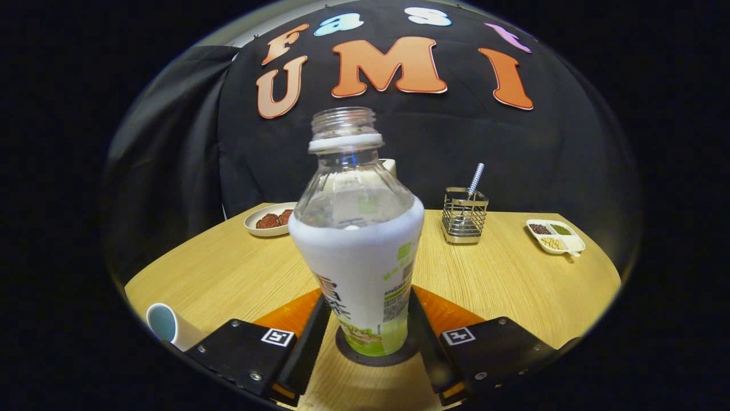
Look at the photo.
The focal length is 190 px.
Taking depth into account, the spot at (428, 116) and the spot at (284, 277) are 22in apart.
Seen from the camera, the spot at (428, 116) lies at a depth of 17in.
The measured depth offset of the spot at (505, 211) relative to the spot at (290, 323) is 15in.
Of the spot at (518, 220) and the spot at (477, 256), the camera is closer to the spot at (477, 256).
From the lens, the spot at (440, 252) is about 12in away.
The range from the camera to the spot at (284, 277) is 11in.
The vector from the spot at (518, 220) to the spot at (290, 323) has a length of 21in.
